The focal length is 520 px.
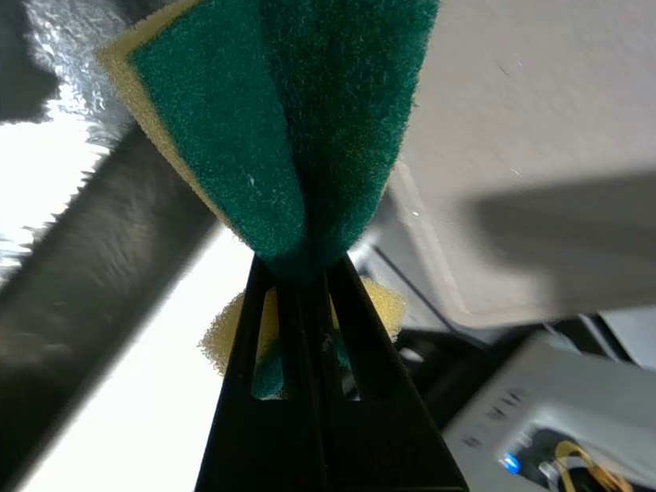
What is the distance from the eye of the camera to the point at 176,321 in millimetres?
282

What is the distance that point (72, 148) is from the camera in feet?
1.335

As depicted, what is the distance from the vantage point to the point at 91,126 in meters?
0.413

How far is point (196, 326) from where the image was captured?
0.290m

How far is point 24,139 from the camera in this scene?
1.267 ft

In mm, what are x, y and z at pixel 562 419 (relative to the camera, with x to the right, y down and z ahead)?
(173, 131, 407)

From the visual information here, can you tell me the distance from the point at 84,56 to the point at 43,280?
18.9 centimetres

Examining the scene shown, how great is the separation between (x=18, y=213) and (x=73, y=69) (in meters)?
0.126

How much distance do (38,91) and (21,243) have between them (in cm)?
12.4

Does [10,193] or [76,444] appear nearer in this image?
[76,444]

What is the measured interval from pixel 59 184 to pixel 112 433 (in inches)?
9.00

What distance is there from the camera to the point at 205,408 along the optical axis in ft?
1.010

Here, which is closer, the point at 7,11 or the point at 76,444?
the point at 76,444

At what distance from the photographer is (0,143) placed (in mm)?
375

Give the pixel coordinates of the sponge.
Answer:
[280,130]

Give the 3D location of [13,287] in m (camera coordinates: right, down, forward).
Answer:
(-0.263, 0.034, 0.397)

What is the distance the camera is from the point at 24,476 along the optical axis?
0.254 meters
